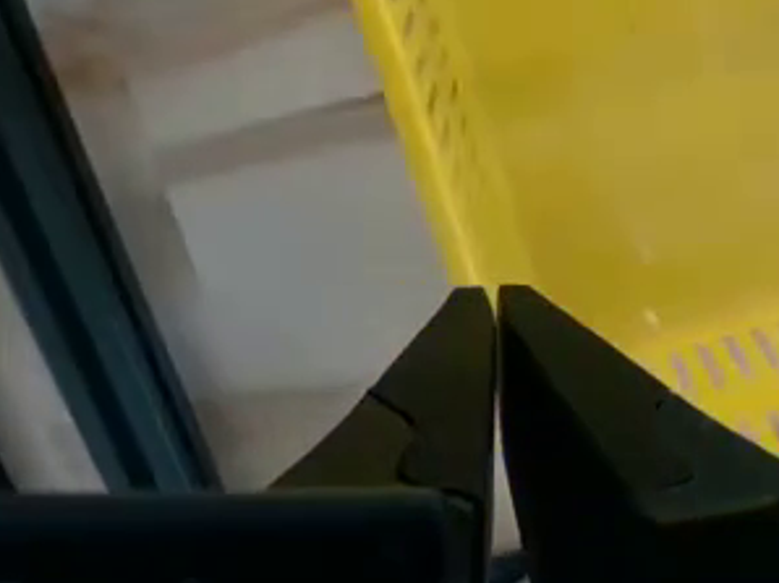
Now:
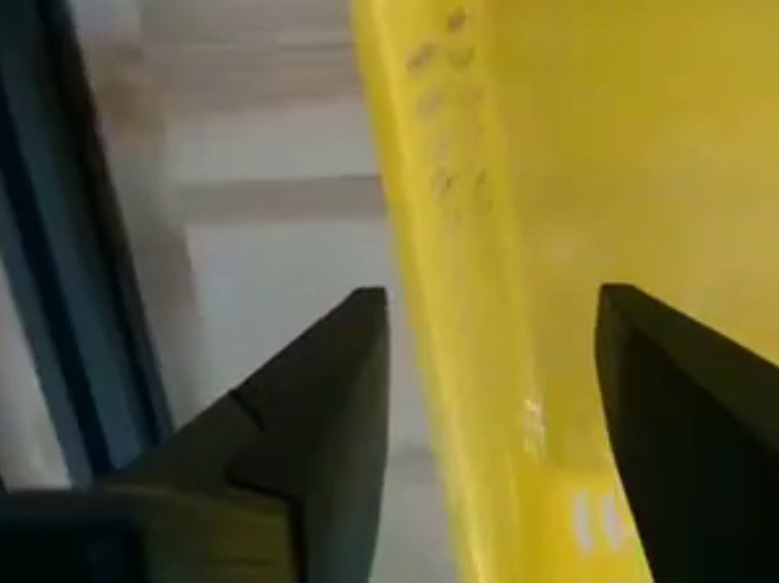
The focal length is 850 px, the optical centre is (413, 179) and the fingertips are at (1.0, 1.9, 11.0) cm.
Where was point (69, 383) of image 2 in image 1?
[82, 369]
